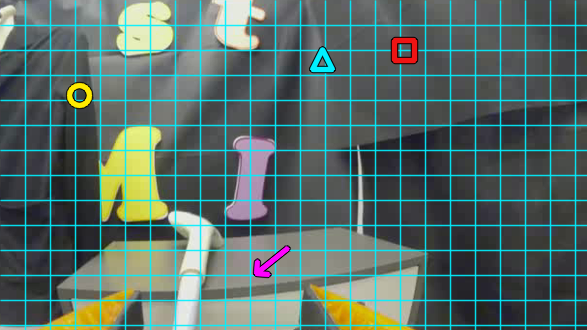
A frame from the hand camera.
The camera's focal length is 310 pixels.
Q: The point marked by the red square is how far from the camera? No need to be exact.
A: 75 cm
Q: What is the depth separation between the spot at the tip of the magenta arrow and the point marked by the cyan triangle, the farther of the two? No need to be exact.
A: 65 cm
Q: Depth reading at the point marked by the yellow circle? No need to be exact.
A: 43 cm
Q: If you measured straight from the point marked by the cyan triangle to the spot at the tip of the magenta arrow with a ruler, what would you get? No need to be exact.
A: 91 cm
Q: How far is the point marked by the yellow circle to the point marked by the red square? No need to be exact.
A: 77 cm
